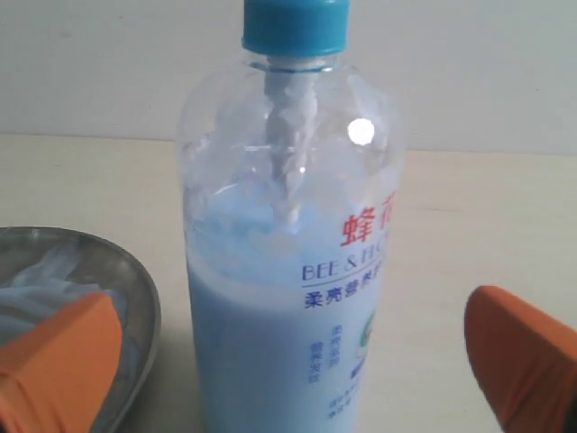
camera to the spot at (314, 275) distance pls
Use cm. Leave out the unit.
15.3

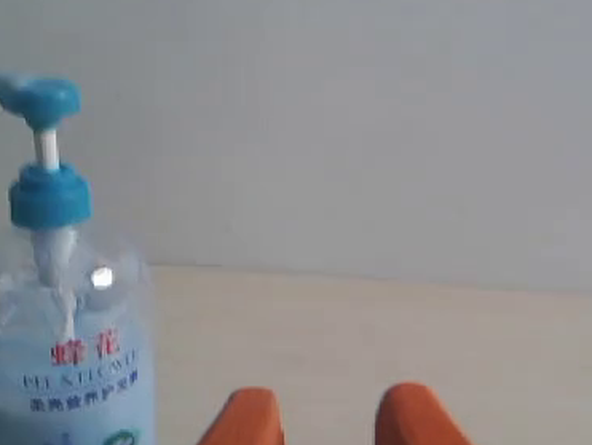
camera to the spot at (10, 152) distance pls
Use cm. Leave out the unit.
70.3

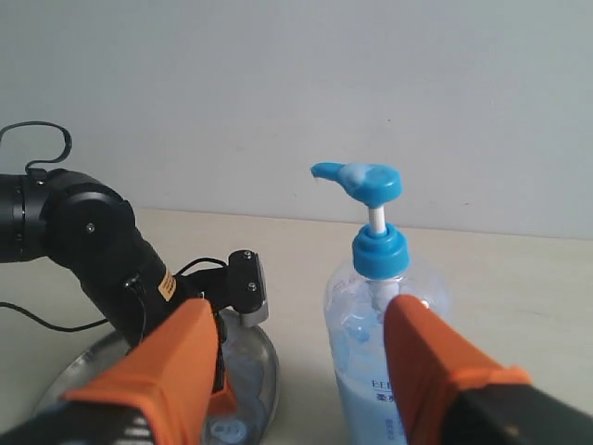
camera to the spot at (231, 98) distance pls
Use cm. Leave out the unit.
64.5

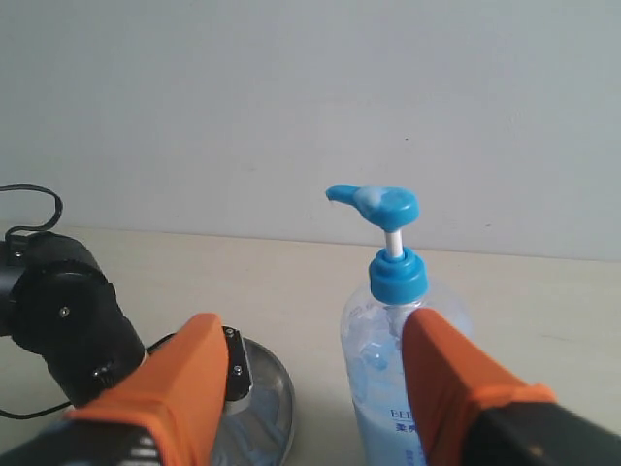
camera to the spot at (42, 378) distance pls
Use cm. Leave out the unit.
57.3

